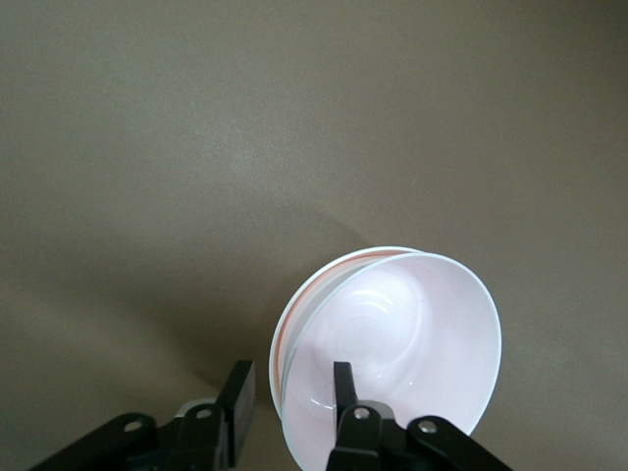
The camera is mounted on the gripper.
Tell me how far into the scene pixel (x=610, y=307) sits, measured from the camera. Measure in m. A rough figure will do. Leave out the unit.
0.26
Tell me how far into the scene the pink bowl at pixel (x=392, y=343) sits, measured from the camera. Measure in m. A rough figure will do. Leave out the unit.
0.23
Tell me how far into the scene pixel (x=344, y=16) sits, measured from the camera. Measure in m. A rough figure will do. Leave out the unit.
0.22
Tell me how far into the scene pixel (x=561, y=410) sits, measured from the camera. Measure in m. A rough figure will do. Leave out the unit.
0.26
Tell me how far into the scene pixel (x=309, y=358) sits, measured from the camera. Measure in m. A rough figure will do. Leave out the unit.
0.22
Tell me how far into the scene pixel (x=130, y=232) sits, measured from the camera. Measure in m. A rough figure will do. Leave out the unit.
0.21
